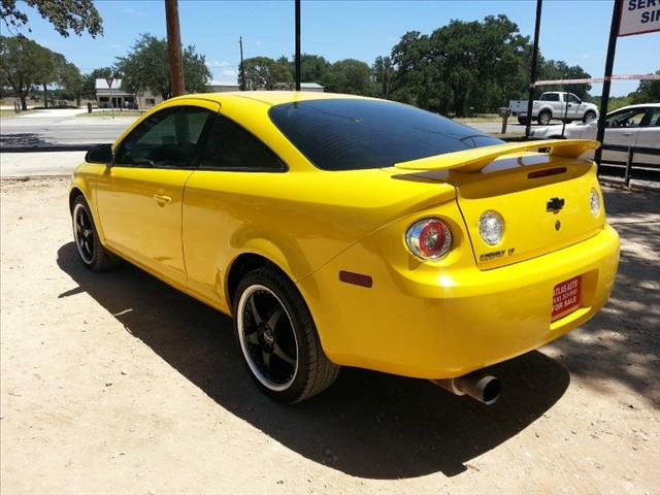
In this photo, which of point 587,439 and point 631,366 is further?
point 631,366

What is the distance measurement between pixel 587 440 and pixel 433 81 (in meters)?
53.9

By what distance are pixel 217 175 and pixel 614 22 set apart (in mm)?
7558

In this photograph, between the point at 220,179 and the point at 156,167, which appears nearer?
the point at 220,179

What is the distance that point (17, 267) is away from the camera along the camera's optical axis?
204 inches

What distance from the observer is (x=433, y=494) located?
2191mm

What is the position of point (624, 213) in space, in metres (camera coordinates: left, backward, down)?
(-3.80, -6.99, -0.43)

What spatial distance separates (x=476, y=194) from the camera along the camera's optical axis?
2.21 metres

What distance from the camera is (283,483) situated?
2295 millimetres

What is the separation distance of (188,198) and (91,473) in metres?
1.52

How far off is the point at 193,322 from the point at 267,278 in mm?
1508

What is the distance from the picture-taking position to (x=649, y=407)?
273 cm

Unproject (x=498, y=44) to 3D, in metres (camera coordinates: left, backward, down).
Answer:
(-16.52, -53.06, -19.85)

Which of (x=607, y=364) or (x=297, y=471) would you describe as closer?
(x=297, y=471)

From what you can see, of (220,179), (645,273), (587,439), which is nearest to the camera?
(587,439)

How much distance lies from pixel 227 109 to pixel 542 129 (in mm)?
11132

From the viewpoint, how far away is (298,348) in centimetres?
255

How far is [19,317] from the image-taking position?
4074 mm

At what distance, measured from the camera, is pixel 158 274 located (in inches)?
150

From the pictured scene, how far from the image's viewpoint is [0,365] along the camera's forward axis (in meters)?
3.38

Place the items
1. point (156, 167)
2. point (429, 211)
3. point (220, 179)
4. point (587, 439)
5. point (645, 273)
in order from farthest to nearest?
point (645, 273), point (156, 167), point (220, 179), point (587, 439), point (429, 211)

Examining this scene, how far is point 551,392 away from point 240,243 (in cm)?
183

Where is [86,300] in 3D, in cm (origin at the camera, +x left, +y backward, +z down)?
(197, -437, 43)
